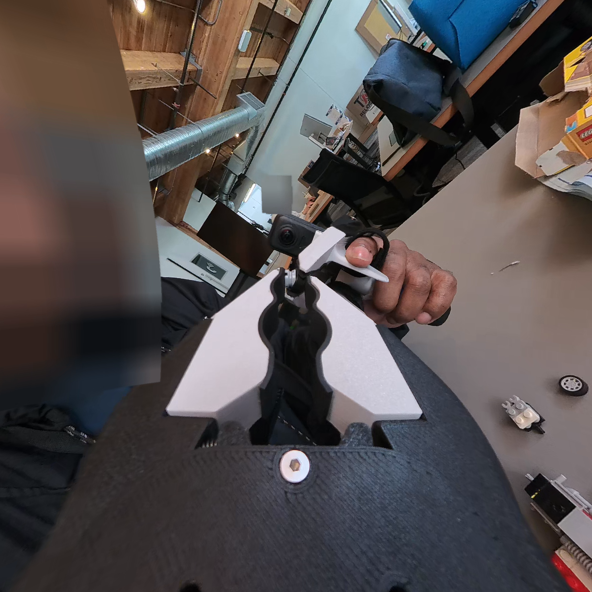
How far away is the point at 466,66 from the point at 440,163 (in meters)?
0.534

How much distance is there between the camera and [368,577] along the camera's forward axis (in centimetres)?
3.8

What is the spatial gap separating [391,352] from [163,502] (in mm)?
70

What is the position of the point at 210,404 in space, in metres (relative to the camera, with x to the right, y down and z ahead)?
(-0.023, 0.029, 0.066)

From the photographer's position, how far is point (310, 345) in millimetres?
398

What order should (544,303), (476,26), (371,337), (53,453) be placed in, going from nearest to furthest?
1. (371,337)
2. (53,453)
3. (544,303)
4. (476,26)

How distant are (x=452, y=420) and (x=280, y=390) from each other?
1.086 feet

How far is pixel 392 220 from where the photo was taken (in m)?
1.543

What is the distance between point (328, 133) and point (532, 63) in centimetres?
321.3

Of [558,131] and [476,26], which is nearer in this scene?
[558,131]

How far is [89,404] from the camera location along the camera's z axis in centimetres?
23.7

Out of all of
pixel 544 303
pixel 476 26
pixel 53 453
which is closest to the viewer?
pixel 53 453

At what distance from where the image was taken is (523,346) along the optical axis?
0.239m

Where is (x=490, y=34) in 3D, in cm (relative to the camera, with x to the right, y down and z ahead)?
(58.6, -78.8, 75.0)

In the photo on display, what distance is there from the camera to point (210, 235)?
244.6cm

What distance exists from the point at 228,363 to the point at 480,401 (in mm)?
275

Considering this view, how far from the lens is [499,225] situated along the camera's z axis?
0.345 metres

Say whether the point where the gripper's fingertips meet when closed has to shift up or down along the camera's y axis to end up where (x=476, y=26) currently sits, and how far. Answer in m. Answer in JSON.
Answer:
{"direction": "up", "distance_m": 0.793}

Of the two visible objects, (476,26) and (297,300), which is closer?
(297,300)

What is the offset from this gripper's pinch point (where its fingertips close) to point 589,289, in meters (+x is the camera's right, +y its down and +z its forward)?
(0.261, 0.009, 0.067)

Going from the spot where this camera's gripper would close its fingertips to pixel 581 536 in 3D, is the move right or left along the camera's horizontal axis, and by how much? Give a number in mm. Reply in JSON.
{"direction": "right", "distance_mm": 164}

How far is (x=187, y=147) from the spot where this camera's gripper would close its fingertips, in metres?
4.198

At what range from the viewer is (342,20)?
15.471ft

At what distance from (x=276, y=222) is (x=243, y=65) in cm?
621.2

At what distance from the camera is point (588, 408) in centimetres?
18.2

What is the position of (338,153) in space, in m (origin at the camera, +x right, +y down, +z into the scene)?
(0.612, -2.076, 3.609)
